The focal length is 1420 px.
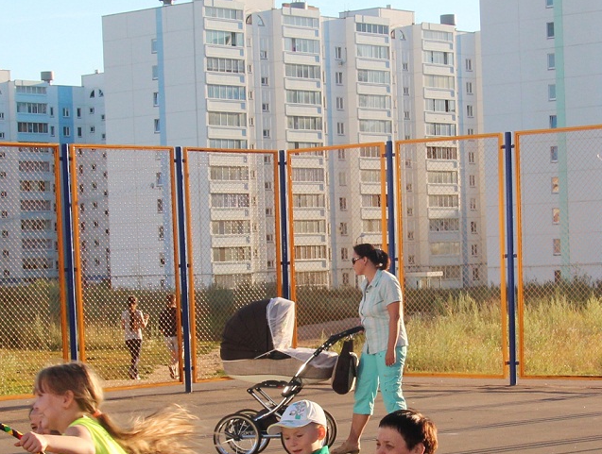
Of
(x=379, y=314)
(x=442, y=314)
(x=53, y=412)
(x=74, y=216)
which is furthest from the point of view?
(x=442, y=314)

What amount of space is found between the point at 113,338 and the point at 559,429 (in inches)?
590

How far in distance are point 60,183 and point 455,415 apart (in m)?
6.28

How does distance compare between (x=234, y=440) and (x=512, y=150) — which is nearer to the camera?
(x=234, y=440)

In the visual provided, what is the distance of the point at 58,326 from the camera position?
26.9m

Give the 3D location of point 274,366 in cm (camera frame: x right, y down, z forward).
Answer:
(-24, 126, 1285)

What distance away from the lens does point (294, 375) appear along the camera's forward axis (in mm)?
12603

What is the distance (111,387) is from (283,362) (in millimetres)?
6936

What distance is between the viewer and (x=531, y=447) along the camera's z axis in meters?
12.4

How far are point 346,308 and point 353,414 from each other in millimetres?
24551

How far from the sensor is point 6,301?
30.8 m

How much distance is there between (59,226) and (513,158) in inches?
233

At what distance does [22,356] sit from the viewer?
23309 mm

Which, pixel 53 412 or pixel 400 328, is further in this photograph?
pixel 400 328

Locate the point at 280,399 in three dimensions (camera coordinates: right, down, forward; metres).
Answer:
(-0.19, 1.57, 12.91)

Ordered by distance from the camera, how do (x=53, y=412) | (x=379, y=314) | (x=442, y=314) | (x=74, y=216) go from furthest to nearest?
(x=442, y=314)
(x=74, y=216)
(x=379, y=314)
(x=53, y=412)

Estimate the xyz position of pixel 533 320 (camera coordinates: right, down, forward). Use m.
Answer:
(3.65, 1.46, 22.07)

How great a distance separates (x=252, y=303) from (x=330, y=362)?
88 cm

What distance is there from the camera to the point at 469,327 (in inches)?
917

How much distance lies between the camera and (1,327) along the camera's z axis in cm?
2784

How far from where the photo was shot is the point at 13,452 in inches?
538

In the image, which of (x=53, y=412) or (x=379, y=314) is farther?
(x=379, y=314)

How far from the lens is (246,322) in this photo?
1287cm
